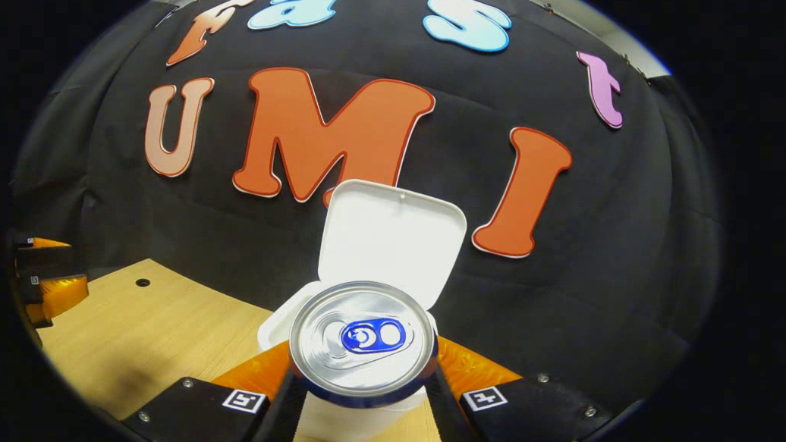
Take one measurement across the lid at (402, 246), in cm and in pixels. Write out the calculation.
Real size ≈ 18.8 cm
Opposite edges: (325, 225), (454, 260)
Size in pixels = √((454 - 325)² + (260 - 225)²) = 134 px
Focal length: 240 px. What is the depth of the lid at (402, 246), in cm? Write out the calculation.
Depth = focal length · real size / size in pixels = 240 · 18.8 / 134 = 33.7 cm
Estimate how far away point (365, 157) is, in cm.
39.5
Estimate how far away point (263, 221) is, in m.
0.480
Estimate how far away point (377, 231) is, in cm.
32.6
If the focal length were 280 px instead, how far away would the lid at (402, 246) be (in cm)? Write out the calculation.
Depth = focal length · real size / size in pixels = 280 · 18.8 / 134 = 39.3 cm
